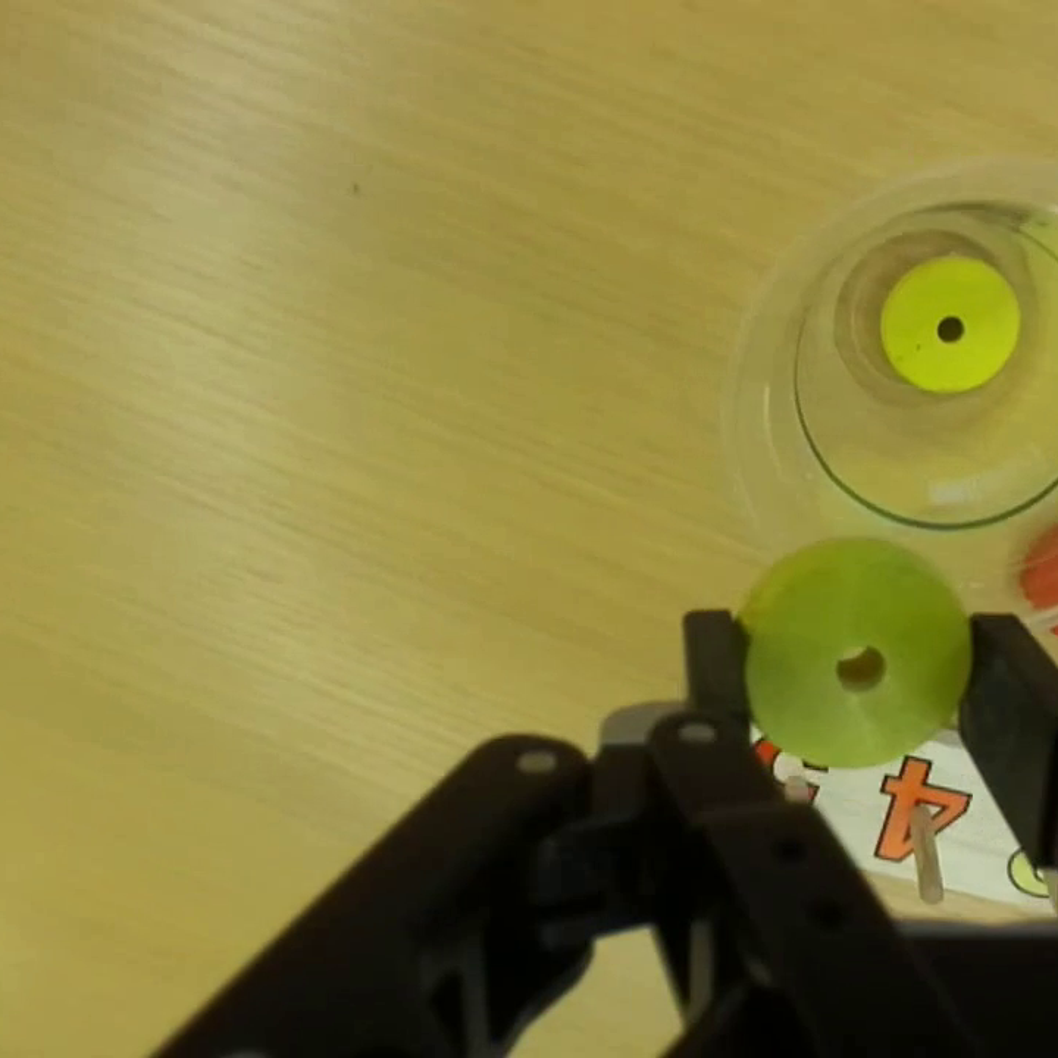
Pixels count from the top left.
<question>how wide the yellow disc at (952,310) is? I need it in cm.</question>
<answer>3.7</answer>
